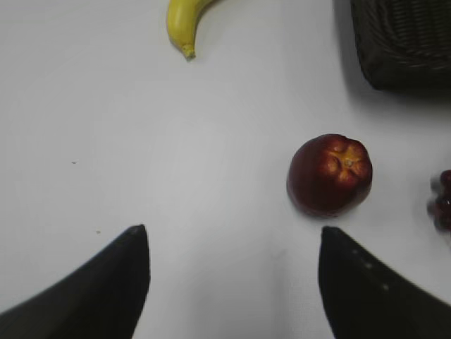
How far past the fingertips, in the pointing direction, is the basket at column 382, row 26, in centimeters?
21.1 centimeters

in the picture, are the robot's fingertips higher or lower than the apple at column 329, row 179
lower

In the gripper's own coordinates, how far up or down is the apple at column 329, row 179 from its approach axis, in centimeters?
4.2 centimeters down

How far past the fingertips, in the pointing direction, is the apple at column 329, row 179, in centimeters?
15.9 centimeters

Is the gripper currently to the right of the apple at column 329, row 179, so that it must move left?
no

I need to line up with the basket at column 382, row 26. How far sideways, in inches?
5.0 inches right

